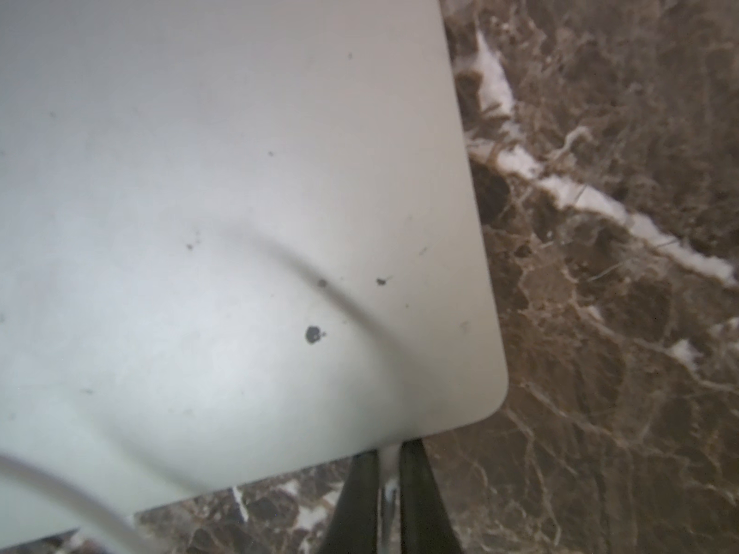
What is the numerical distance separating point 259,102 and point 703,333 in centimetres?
13.9

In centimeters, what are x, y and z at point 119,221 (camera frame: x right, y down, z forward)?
(-5.6, -1.2, 7.4)

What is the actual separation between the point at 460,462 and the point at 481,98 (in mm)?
102

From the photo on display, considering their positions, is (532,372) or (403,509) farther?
(532,372)

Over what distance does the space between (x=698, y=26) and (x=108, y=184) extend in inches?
5.95

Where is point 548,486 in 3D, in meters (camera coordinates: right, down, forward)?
(0.060, 0.065, 0.100)

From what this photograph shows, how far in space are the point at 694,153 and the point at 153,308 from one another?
14.8cm

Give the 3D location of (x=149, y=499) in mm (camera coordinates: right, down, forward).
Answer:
(-59, 56, 88)

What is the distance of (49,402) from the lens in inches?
3.25

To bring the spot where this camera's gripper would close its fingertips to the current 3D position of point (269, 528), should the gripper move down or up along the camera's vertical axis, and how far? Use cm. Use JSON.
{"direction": "down", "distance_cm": 2.7}

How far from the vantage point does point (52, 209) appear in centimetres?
7.3

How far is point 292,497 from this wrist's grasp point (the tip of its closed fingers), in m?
0.036

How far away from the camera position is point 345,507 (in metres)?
0.067

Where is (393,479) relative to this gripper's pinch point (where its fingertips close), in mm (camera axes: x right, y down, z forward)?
(1, 9, 2)

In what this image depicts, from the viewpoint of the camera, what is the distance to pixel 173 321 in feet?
0.256

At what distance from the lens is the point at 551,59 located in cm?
7.8

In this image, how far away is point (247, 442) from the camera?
8.4 cm

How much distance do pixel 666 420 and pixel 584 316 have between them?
46mm

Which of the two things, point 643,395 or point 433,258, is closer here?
point 433,258

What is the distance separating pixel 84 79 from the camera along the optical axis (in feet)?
0.225

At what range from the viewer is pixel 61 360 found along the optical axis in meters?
0.080

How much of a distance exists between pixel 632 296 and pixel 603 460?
0.170 feet

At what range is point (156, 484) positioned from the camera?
0.285ft

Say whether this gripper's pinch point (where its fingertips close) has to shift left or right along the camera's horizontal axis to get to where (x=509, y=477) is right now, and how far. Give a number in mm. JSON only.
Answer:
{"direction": "right", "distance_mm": 40}
